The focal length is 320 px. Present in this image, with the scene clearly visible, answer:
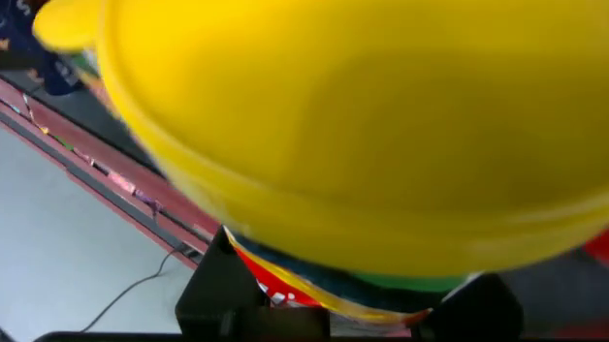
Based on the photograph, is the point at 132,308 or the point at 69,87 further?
the point at 132,308

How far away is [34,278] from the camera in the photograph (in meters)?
1.351

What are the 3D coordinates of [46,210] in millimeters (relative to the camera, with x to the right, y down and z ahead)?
(-1207, 186, 1486)

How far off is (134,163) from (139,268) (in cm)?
109.1

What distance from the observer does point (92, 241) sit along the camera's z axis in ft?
4.543

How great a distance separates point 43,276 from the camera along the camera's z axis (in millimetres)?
1349

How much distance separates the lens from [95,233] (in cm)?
140.0

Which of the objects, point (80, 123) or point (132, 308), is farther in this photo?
point (132, 308)

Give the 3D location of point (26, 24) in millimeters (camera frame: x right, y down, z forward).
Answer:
(-346, -183, 398)

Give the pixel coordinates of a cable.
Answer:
[126,291]

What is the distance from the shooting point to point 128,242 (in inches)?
53.63

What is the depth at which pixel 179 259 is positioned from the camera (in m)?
1.238

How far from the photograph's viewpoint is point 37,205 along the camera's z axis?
1.503 meters

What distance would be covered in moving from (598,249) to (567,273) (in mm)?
34

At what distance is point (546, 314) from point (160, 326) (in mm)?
1275

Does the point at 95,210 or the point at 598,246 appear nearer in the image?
the point at 598,246

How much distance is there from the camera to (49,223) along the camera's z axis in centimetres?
145.5

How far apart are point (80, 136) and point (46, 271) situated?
1.290 metres
